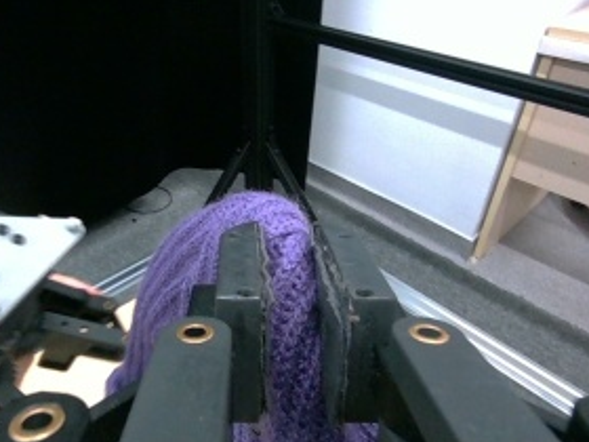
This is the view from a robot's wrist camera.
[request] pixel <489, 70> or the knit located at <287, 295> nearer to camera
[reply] The knit located at <287, 295>, by the look of it.
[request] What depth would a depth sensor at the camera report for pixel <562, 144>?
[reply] Around 49.4 inches.
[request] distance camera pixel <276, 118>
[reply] Looks like 60.7 inches.
